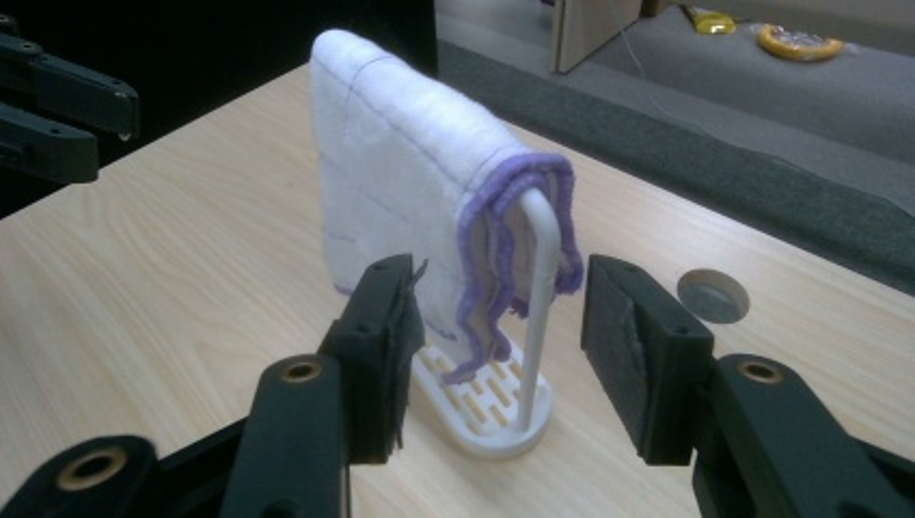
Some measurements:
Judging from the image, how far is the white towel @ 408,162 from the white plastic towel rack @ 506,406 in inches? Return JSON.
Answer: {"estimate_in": 6.9}
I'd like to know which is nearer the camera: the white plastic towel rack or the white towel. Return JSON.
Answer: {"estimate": "white towel"}
